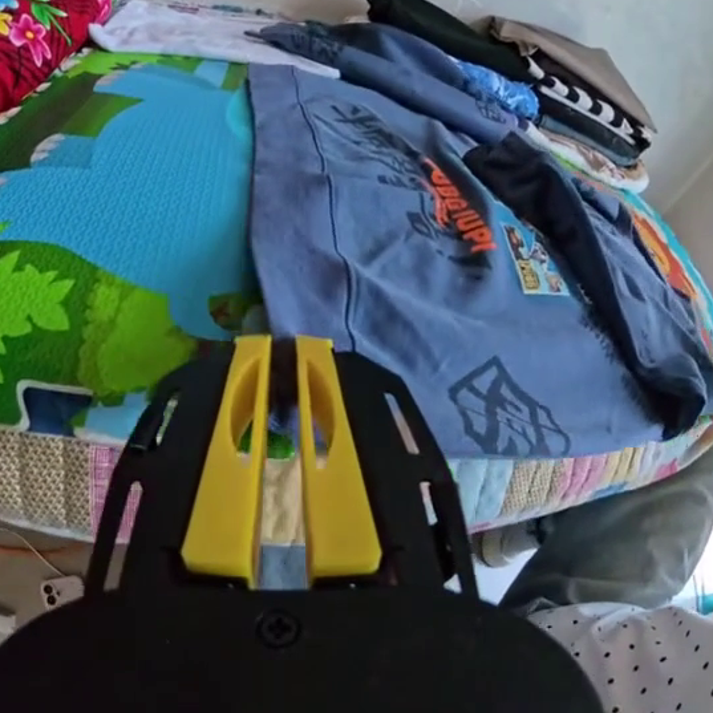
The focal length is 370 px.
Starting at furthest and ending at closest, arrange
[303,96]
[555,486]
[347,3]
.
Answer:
[347,3], [303,96], [555,486]

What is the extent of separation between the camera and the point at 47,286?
0.694ft

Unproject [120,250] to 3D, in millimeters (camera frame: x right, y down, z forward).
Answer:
(-188, -85, 252)

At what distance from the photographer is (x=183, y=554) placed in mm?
59

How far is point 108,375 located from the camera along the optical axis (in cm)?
20.8

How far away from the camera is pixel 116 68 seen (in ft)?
1.300

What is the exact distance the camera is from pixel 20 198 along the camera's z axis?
8.90 inches

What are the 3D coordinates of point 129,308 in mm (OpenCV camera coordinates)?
(-163, -34, 236)

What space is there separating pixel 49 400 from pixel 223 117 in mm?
415

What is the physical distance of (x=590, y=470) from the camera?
375 millimetres

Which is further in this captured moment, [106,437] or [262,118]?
[262,118]

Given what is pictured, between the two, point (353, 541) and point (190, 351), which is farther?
point (190, 351)

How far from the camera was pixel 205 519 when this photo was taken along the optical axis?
0.065m

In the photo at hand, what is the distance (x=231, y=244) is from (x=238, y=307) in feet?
0.217

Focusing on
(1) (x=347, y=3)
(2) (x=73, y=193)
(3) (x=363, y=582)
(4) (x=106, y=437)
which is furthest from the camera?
(1) (x=347, y=3)

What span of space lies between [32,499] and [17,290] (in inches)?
6.08

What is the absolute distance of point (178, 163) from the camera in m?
0.326

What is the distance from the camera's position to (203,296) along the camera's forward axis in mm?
267

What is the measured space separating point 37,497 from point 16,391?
74mm

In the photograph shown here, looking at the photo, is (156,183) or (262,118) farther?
(262,118)

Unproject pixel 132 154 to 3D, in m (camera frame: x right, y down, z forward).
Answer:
(-0.229, -0.213, 0.308)

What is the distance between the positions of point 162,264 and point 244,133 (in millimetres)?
250

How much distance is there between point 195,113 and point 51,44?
267 millimetres
